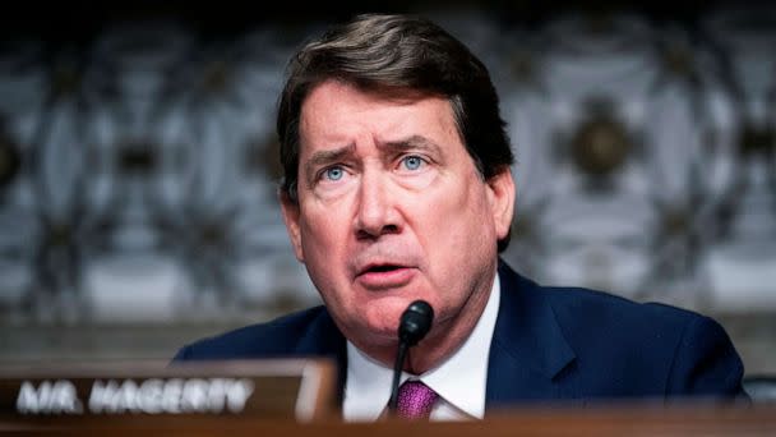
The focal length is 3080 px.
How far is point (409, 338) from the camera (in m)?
2.16
